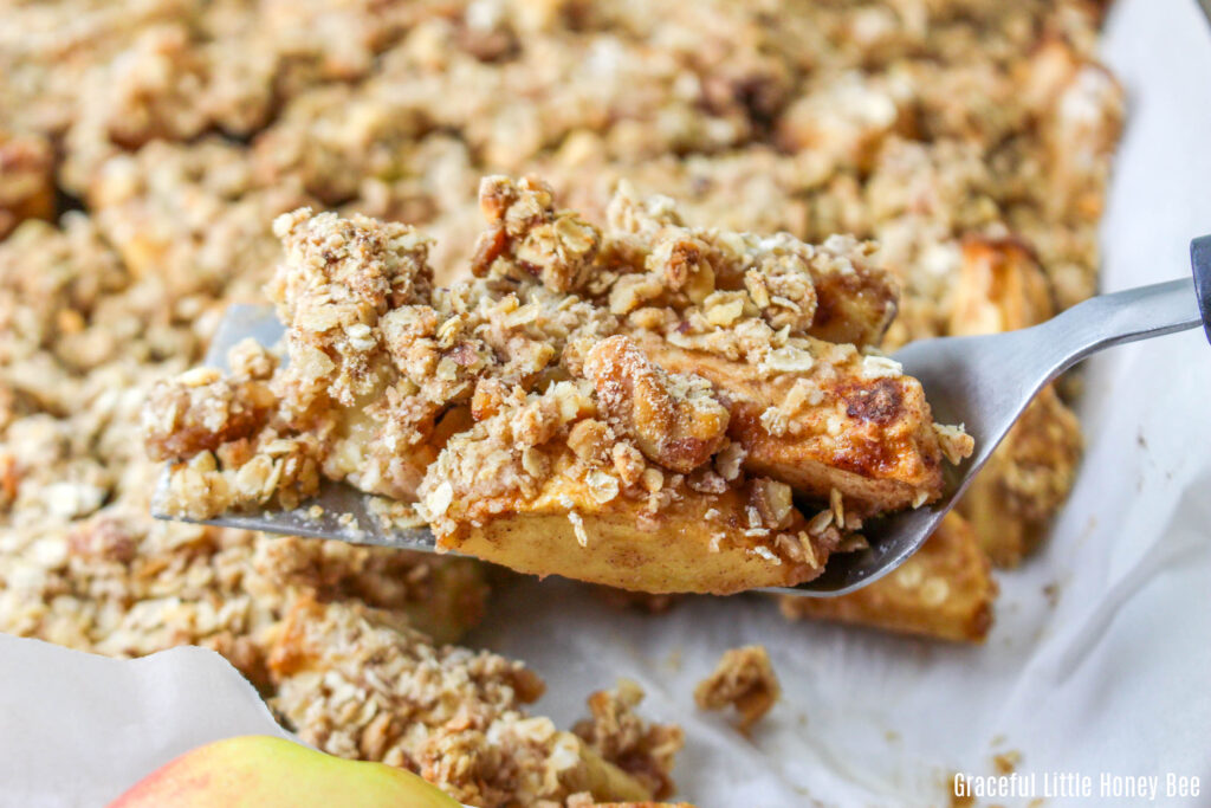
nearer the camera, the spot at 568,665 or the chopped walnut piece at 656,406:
chopped walnut piece at 656,406
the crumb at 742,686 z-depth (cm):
25.3
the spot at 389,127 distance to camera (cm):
30.7
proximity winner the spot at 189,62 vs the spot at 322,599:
spot at 322,599
